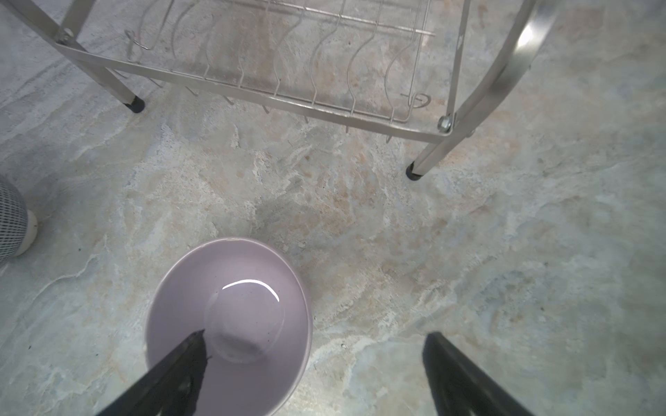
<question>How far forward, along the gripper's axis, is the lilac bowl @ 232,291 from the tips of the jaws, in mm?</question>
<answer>The lilac bowl @ 232,291 is 103mm ahead.</answer>
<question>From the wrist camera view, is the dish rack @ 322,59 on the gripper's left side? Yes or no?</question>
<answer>No</answer>
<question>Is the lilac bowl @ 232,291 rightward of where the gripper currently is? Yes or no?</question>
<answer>No</answer>
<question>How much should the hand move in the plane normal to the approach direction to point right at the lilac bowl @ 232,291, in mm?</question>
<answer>It's 75mm left and 77mm down in the gripper's frame.</answer>
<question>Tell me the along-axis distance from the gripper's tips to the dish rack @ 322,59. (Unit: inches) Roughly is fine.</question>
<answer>About 10in, forward only.</answer>
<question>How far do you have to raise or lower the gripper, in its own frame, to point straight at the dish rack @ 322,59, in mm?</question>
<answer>For the arm to point straight at the dish rack @ 322,59, its up/down shift in the tool frame is 109mm up.</answer>
